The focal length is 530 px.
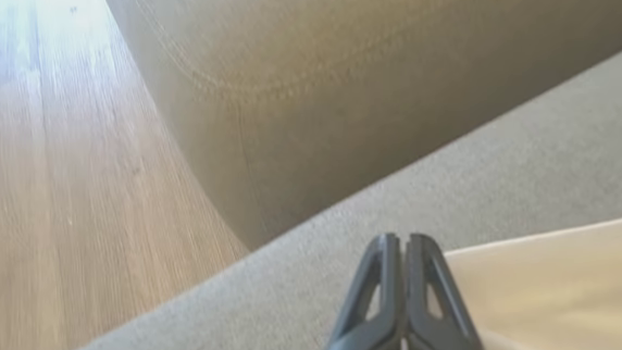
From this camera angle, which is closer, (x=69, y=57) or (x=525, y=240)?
(x=525, y=240)

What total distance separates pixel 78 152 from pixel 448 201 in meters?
0.769

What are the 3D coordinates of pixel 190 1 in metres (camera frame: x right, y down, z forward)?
(-0.087, -0.128, 0.419)

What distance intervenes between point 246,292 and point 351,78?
18.6 cm

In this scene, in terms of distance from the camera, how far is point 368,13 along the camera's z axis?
1.224ft

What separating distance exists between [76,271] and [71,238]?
0.189 feet

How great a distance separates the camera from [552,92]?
10.20 inches

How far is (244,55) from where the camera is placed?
38.2 cm

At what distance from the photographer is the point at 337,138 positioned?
0.384m

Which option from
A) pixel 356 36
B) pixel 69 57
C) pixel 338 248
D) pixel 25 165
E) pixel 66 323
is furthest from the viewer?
pixel 69 57

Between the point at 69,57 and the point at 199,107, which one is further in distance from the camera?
the point at 69,57

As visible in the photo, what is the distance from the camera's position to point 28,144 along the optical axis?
92.7cm

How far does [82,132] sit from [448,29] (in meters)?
0.699

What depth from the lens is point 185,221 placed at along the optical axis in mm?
742

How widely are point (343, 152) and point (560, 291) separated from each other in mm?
222

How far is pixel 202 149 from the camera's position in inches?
16.24

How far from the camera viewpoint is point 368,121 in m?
0.381

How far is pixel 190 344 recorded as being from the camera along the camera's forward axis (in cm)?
23.7

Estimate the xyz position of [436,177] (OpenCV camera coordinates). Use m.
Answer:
(0.060, 0.001, 0.250)

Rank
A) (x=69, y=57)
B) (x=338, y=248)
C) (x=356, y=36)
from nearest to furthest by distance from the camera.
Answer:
(x=338, y=248), (x=356, y=36), (x=69, y=57)

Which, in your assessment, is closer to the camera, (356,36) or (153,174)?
(356,36)

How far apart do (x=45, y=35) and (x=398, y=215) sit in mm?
1055

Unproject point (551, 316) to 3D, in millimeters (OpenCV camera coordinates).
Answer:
(87, 52, 180)
